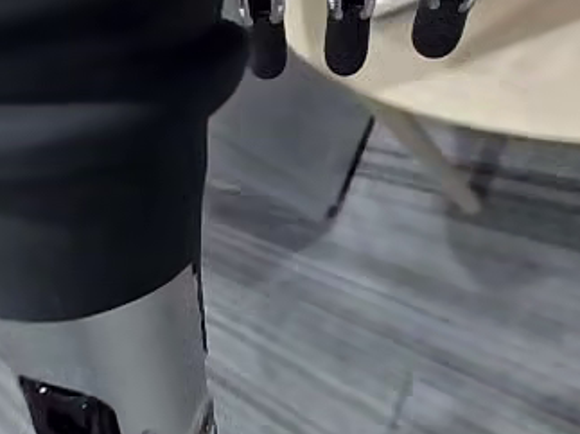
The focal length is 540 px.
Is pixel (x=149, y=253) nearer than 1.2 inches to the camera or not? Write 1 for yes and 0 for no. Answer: 0
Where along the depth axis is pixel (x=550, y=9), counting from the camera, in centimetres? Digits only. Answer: 23.2
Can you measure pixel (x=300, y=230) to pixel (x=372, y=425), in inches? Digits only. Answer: 10.7
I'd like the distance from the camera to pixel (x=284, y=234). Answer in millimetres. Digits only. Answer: 790
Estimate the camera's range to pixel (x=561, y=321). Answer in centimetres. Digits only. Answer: 56.9
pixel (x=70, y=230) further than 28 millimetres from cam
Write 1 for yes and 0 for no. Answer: 1
